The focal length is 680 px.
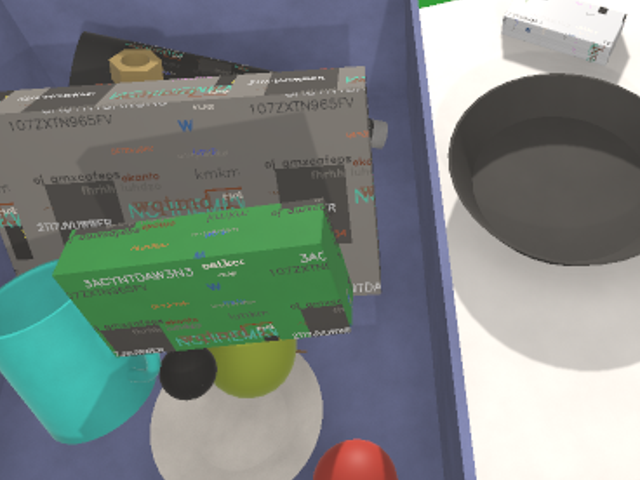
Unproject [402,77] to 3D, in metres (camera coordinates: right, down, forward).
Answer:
(0.093, -0.183, 0.754)

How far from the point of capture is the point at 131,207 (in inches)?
23.33

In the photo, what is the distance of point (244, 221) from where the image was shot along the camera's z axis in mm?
414

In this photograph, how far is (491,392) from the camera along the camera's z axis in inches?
23.50

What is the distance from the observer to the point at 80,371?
515 mm

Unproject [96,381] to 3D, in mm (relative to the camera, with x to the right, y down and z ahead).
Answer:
(-161, 102, 524)

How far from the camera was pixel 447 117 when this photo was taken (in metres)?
0.762

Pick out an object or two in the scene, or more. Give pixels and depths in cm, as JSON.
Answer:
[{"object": "nut", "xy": [136, 61], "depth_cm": 63.0}, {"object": "mug", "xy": [60, 359], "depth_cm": 50.5}, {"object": "box", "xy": [176, 157], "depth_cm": 56.5}, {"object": "pan", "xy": [595, 190], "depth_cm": 68.3}]

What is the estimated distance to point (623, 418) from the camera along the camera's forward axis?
57.0 centimetres

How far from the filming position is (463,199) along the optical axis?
65.1 centimetres

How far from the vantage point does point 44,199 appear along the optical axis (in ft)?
1.945
